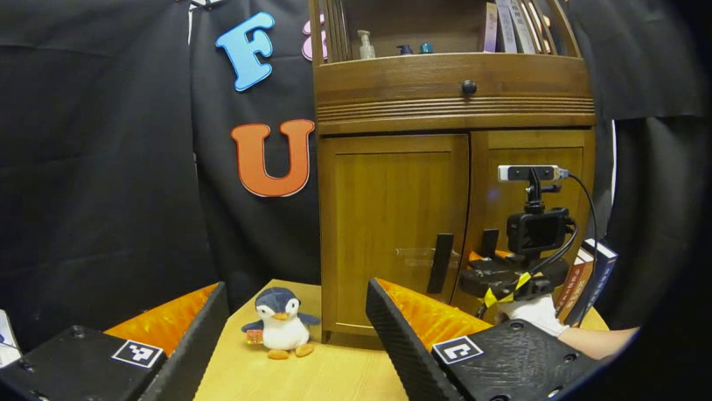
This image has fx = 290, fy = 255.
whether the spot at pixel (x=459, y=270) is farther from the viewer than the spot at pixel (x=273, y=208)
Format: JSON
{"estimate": false}

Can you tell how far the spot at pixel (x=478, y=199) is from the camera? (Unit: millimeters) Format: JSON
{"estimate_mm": 456}

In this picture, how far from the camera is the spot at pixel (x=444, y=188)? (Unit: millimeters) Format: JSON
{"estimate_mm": 459}

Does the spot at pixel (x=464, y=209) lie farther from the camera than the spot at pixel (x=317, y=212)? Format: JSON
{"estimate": false}

